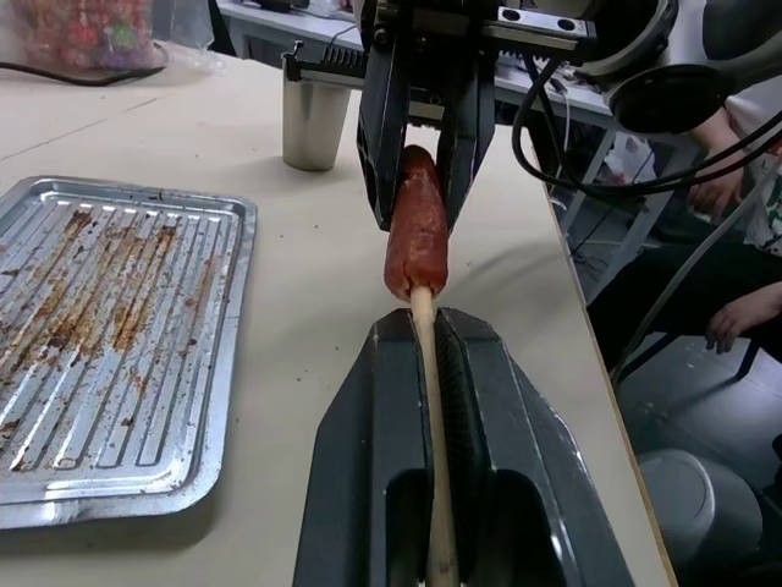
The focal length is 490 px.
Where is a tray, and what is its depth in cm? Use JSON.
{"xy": [124, 278], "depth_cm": 24.9}
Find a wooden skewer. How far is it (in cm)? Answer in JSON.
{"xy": [441, 563], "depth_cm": 6.6}
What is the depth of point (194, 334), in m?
0.225
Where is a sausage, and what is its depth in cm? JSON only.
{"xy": [417, 253], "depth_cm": 10.9}
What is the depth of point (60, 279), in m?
0.240
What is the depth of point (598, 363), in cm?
27.5
